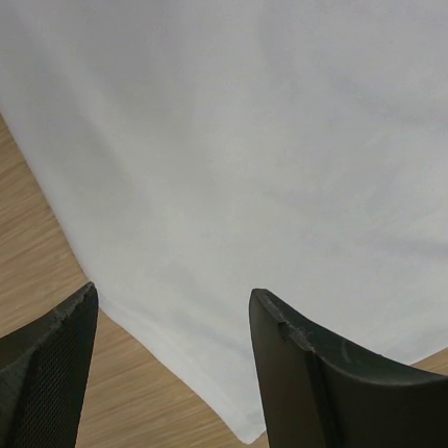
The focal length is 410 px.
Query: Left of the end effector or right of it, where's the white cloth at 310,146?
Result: right
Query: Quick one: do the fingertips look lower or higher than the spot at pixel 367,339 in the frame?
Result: higher
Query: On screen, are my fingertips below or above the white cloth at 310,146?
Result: below
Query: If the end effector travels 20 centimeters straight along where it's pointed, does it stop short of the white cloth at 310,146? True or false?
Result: false
